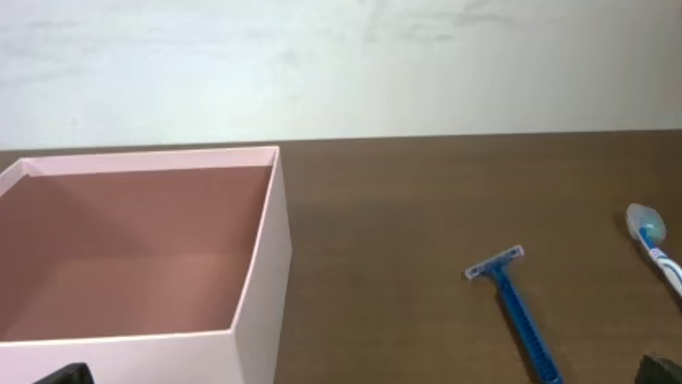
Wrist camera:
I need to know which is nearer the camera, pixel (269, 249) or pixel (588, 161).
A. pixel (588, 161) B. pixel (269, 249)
B. pixel (269, 249)

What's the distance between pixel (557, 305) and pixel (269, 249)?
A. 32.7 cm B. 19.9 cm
B. 19.9 cm

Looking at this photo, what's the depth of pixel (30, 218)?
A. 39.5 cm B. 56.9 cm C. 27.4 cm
A. 39.5 cm

